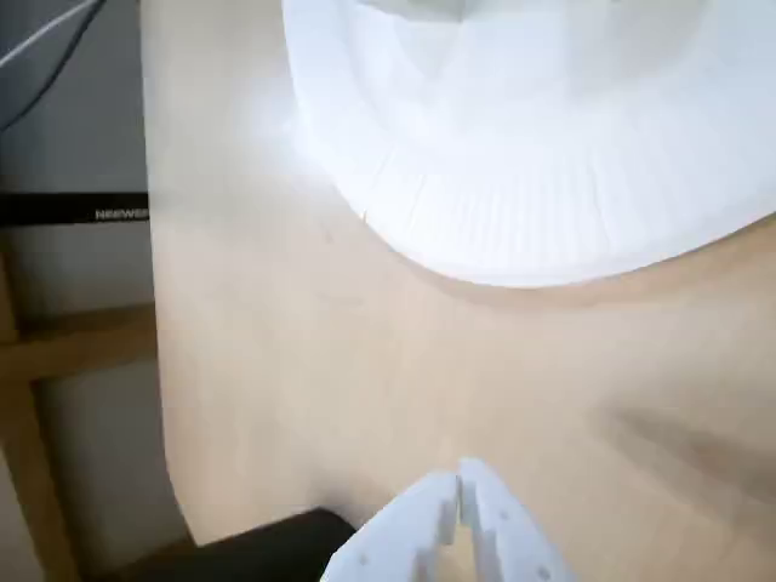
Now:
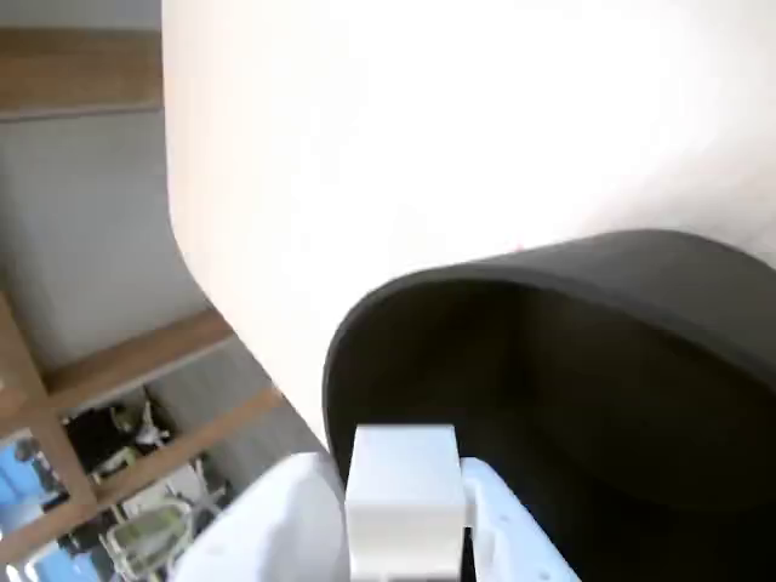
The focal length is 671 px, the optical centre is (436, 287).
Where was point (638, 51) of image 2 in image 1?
[295, 436]
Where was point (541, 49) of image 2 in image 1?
[257, 434]
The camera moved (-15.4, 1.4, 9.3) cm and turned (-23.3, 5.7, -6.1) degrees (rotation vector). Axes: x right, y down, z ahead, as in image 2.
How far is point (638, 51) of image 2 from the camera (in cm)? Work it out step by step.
In image 1: (295, 436)
Lens distortion: too large to triangulate
Depth by eye ≈ 18.6 cm
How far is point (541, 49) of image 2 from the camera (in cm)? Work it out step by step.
In image 1: (257, 434)
Lens distortion: too large to triangulate
Depth by eye ≈ 20.9 cm
